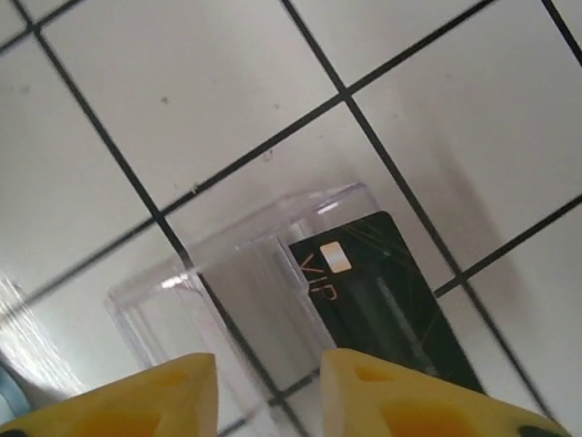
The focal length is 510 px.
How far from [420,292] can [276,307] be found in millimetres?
80

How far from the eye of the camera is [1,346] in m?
0.22

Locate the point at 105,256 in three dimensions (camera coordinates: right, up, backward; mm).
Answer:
(-83, -17, -225)

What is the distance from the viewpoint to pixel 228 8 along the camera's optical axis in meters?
0.22

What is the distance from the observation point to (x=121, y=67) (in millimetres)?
217

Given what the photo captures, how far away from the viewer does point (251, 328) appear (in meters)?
0.23

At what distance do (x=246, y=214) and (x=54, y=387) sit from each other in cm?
11.8

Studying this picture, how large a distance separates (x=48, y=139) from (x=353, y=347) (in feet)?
0.52

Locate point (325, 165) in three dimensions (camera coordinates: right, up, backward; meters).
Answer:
(0.015, 0.024, -0.229)

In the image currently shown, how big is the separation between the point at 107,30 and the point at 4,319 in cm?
13.8

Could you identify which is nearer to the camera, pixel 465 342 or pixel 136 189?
pixel 136 189

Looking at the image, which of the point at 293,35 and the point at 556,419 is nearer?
the point at 293,35

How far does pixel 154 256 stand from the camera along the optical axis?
0.23 metres

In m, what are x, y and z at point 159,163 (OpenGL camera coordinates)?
(-0.059, 0.024, -0.223)

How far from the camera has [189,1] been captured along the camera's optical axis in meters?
0.22

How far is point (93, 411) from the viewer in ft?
0.23

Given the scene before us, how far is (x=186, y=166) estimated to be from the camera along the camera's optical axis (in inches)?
8.82

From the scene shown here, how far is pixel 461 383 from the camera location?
177mm

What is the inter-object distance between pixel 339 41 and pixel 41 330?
187mm

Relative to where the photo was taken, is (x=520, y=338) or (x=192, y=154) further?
(x=520, y=338)

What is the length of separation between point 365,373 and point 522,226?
0.19 meters
